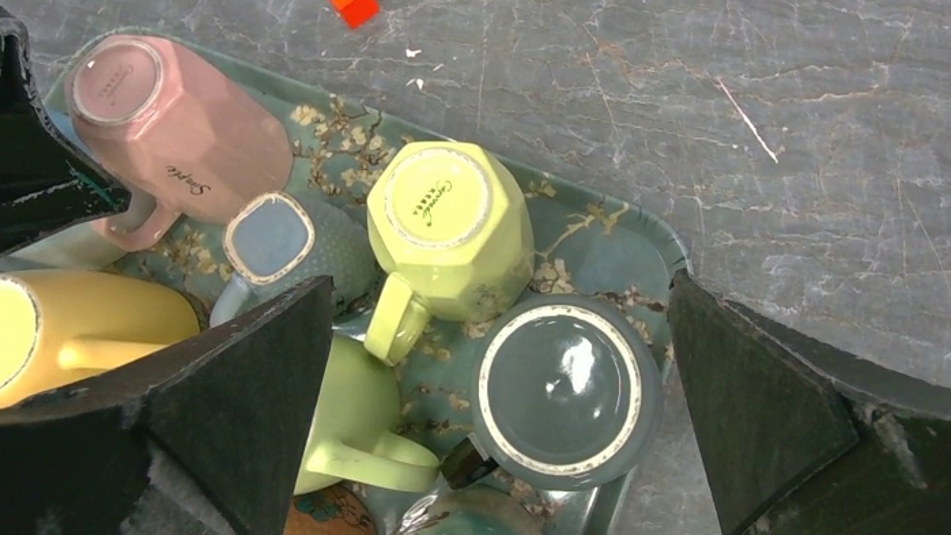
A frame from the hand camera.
Which side of the photo is the pink mug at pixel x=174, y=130 on, left or right?

left

Were the pink mug exchanged with an item placed at the very middle of the picture, in which direction, right or left, would the pink mug be carried?

right

